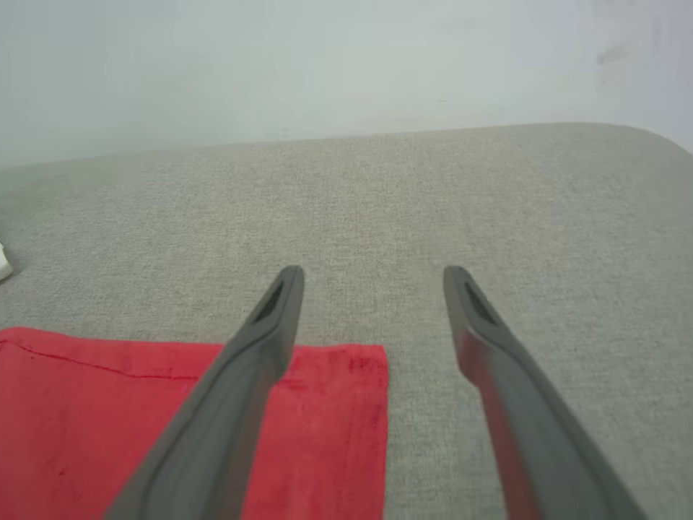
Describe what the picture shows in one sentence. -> Two grey gripper fingers reach over a grey, textured surface where a piece of red cloth lies at the lower left, with a pale wall behind.
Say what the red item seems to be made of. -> It seems to be made of fabric.
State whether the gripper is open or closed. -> The gripper is open.
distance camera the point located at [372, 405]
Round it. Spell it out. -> six inches
